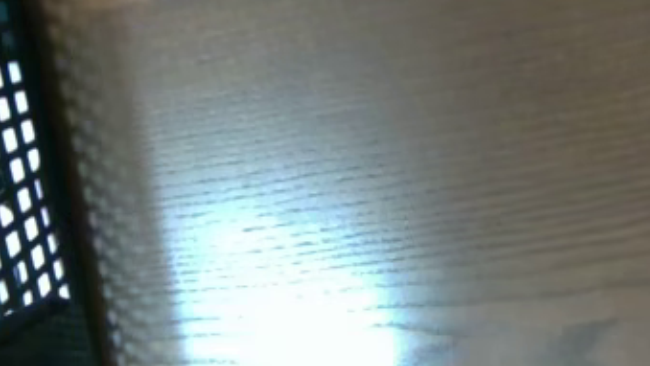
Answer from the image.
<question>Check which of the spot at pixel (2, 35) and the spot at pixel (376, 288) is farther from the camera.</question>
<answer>the spot at pixel (376, 288)</answer>
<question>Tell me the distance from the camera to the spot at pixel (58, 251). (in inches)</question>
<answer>about 11 inches</answer>
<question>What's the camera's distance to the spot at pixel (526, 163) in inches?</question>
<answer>about 11 inches</answer>
